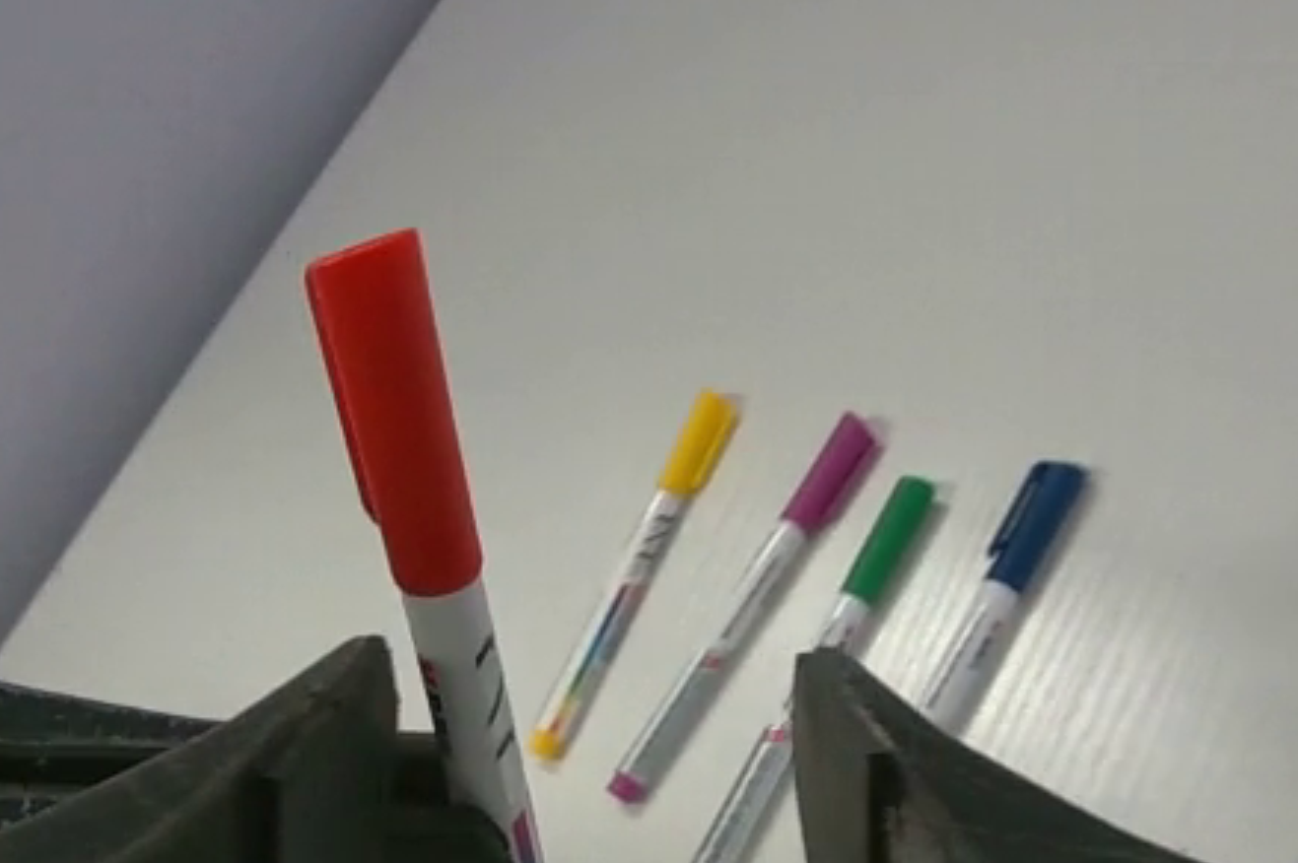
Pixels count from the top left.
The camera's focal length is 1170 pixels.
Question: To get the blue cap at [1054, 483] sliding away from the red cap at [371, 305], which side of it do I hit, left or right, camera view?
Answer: Left

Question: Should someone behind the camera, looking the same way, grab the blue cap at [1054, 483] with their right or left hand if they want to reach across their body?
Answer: Left

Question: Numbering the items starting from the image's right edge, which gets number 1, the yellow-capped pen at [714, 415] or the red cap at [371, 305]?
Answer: The yellow-capped pen

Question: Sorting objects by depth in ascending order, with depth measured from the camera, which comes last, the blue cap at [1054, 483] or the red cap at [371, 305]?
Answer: The blue cap

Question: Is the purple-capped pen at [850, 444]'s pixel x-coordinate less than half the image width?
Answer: No

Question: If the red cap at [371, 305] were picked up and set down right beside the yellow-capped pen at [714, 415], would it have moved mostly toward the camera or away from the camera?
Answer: Away from the camera

